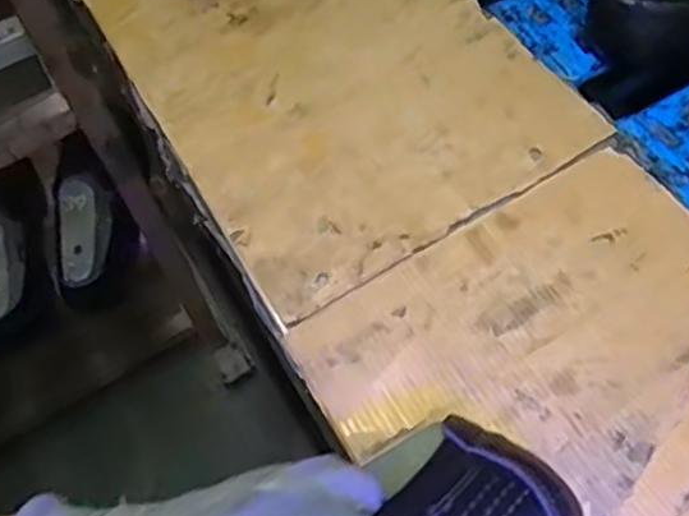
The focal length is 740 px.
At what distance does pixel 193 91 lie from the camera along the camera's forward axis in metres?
0.495

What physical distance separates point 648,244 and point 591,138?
0.255 feet

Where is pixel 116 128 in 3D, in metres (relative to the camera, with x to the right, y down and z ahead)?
(-0.197, -0.113, 0.639)

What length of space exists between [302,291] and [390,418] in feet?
0.274

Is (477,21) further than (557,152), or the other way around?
(477,21)

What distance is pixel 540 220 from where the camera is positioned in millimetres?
430

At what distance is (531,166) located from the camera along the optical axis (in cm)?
44.6

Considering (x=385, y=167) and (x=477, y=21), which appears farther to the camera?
(x=477, y=21)

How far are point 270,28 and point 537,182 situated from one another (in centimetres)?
22.2

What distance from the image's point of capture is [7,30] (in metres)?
0.651

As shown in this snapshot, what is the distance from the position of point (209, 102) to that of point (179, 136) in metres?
0.032

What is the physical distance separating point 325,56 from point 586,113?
179mm

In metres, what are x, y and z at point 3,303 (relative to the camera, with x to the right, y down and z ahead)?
(-0.308, 0.039, 0.688)

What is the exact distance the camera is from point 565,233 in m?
0.426

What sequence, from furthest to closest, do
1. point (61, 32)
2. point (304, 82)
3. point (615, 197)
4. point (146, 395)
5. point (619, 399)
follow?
1. point (146, 395)
2. point (61, 32)
3. point (304, 82)
4. point (615, 197)
5. point (619, 399)

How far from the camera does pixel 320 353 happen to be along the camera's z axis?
39.7 centimetres

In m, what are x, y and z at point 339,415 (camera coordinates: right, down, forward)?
(-0.002, 0.078, 0.381)

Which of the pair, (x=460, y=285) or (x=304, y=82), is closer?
(x=460, y=285)

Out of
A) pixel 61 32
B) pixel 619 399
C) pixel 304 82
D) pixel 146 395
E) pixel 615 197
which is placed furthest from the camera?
pixel 146 395

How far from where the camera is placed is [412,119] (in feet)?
1.539

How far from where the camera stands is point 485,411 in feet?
1.240

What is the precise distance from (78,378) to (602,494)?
74.4cm

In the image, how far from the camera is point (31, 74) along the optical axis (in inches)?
26.75
